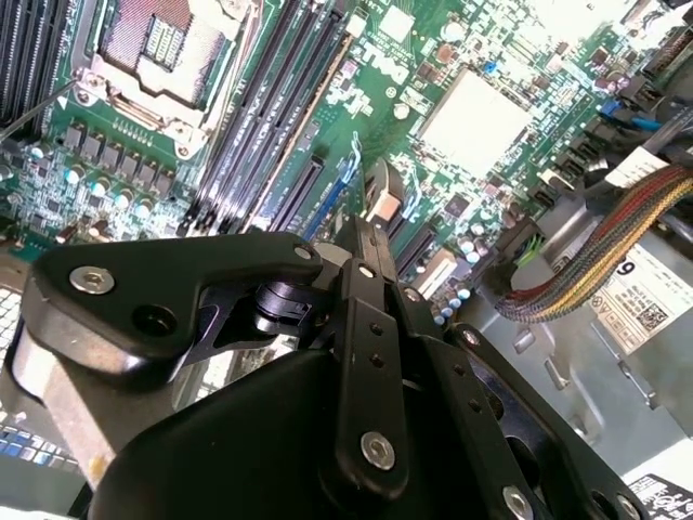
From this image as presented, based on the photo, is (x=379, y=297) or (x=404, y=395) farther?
(x=379, y=297)

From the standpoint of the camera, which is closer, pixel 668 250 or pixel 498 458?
pixel 498 458

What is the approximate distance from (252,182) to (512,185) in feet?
0.51

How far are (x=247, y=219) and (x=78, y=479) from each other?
15.6 centimetres

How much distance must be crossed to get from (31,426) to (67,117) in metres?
0.21

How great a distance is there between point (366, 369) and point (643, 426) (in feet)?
0.49

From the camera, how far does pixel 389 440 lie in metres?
0.07

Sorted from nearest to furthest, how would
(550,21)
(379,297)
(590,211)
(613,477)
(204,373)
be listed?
1. (613,477)
2. (379,297)
3. (550,21)
4. (590,211)
5. (204,373)

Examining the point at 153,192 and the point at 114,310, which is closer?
the point at 114,310

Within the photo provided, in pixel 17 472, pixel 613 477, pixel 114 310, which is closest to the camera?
pixel 114 310

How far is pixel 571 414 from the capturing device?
0.20 meters

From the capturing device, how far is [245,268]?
0.10 metres

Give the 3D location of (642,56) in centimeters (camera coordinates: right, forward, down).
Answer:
(15.2, 21.6, -10.3)

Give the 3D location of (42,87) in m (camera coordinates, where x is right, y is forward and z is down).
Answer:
(-0.159, 0.222, -0.090)

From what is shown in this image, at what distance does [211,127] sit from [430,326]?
7.04 inches

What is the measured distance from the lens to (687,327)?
17.1 centimetres

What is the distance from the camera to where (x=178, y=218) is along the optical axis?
0.870 feet

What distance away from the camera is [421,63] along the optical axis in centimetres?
21.9

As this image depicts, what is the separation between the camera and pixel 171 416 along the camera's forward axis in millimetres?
63

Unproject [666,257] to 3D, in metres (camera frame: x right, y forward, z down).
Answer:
(0.145, 0.192, -0.001)

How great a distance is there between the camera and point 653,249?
19.8cm

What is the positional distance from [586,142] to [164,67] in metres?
0.23

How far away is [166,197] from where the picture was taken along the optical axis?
25.8 centimetres
